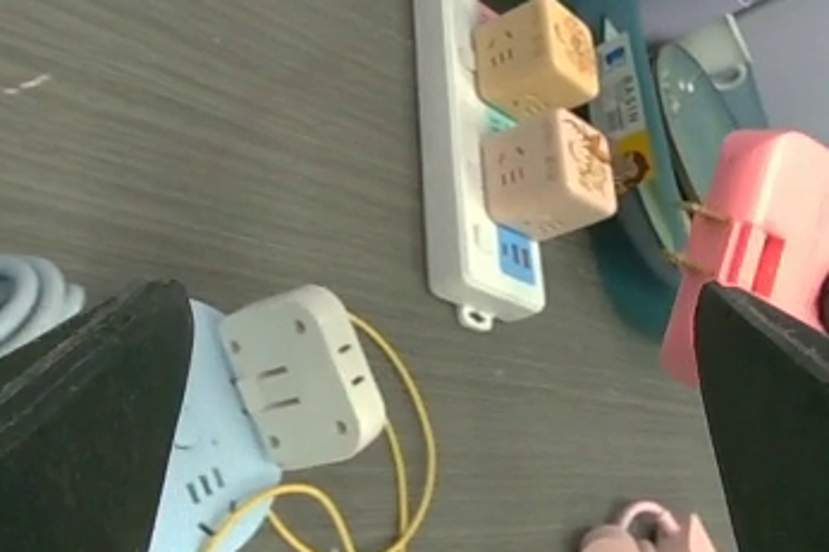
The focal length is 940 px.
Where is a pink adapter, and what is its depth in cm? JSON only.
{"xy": [791, 213], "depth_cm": 22.1}
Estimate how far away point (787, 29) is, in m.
0.964
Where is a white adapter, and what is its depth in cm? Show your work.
Position in the image: (309, 393)
Edge pixels: (269, 296), (337, 460)
Span in the image = √((337 - 269)² + (460 - 296)²) = 178 px
Real span ≈ 6.5 cm
Distance = focal length × real span / span in the image = 940 × 6.5 / 178 = 34.3 cm
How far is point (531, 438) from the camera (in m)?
0.562
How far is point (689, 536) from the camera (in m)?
0.609
